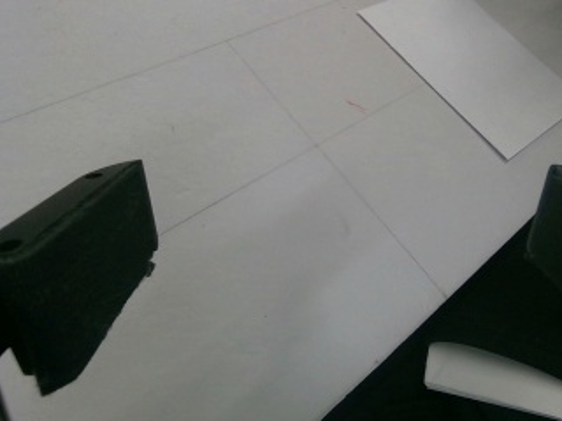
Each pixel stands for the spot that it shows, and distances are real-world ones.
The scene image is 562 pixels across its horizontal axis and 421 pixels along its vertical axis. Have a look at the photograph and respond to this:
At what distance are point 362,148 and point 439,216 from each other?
0.06 m

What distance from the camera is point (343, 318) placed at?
0.18 metres

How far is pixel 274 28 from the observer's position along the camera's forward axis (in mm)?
253

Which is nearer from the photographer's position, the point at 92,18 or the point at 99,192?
the point at 99,192

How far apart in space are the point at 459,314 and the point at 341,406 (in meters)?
0.08

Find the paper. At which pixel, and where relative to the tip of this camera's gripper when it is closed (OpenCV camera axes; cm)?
(480, 71), offset (12.9, -9.7, 15.6)

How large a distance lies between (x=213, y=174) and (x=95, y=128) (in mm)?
64

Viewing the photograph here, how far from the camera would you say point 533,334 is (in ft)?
0.67

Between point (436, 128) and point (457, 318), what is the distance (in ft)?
0.38

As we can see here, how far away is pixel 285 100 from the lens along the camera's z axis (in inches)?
8.96

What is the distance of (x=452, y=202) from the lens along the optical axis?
0.21 meters

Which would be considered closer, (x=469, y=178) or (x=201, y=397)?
(x=201, y=397)

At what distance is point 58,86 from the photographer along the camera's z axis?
211mm

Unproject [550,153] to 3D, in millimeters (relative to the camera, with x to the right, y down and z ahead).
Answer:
(181, -38, 238)

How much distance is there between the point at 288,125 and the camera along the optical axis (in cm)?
22.0

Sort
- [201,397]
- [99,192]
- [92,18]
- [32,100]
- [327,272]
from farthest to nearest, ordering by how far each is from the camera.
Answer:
[92,18] → [32,100] → [327,272] → [201,397] → [99,192]

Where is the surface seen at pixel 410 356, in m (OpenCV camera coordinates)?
(0.065, 0.073, 0.185)

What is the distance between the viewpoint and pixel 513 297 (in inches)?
8.24
